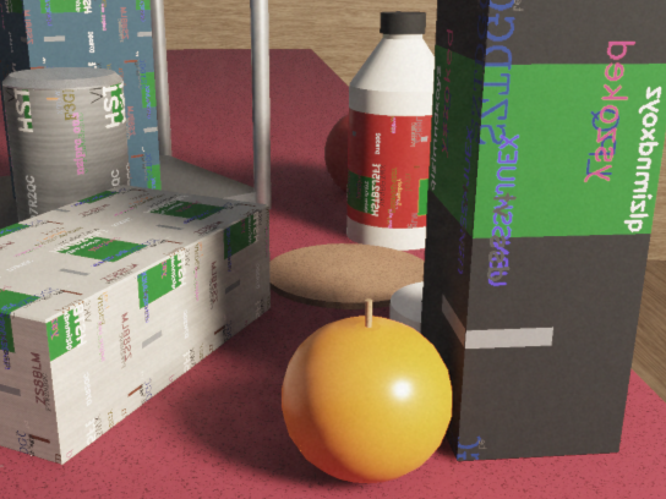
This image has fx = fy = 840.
The estimated depth of the coaster at x=344, y=274 from the camera is 508 mm.
The estimated depth of the bottle at x=391, y=137 from the camera is 541 mm.
The estimated depth of the surface at x=443, y=89 from the camera is 330 mm.
The estimated depth of the box at x=88, y=313 from the camera is 321 mm.
The estimated depth of the surface at x=662, y=100 from the camera is 286 mm.
The estimated depth of the surface at x=563, y=14 from the camera is 273 mm.
Relative to the camera, the surface at x=643, y=163 sits at a depth of 293 mm.
Between the bottle at x=391, y=137 and the box at x=88, y=313, the distance is 274 mm.
